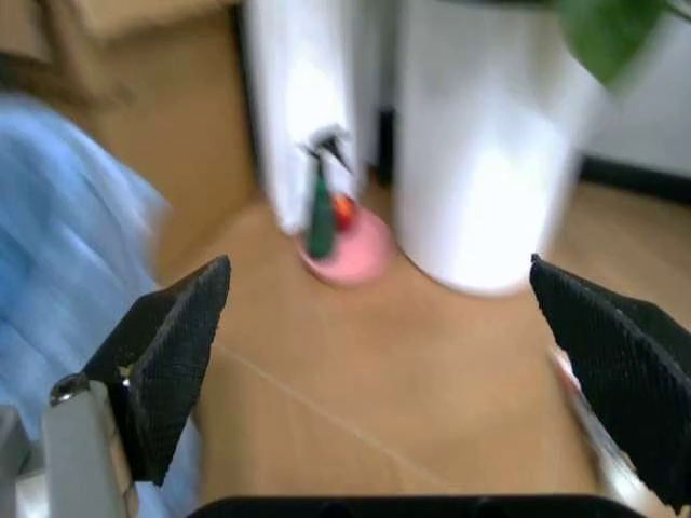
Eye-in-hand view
**Question:** Can you tell me whether the spot at pixel x=341, y=285 or the spot at pixel x=425, y=103 is closer to the camera?
1) the spot at pixel x=341, y=285
2) the spot at pixel x=425, y=103
**Answer:** 2

**Question:** Can you tell me whether the spot at pixel x=646, y=113 or the spot at pixel x=503, y=254 is closer to the camera?
1) the spot at pixel x=646, y=113
2) the spot at pixel x=503, y=254
**Answer:** 2

**Question:** Can you tell me whether the spot at pixel x=217, y=489 or the spot at pixel x=208, y=405 is closer to the camera?
1) the spot at pixel x=208, y=405
2) the spot at pixel x=217, y=489
**Answer:** 2

**Question:** Please report the distance between the lens and the spot at pixel x=298, y=312.
1) 279 cm
2) 71 cm
3) 141 cm
**Answer:** 2

